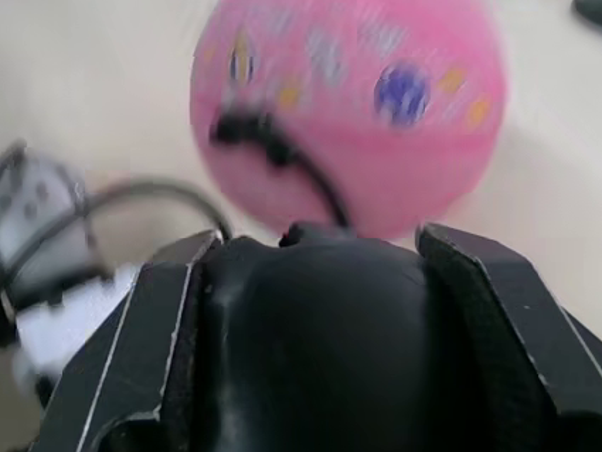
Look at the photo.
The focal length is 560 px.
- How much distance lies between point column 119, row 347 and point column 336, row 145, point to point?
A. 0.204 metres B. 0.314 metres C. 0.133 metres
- A.
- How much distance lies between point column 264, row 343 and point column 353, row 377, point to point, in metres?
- 0.011 metres
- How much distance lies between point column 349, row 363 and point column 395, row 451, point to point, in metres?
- 0.011 metres
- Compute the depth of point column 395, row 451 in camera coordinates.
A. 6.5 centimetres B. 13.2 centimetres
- A.
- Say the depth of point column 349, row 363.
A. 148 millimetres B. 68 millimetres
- B.
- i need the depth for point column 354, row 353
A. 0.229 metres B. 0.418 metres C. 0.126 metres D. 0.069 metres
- D.
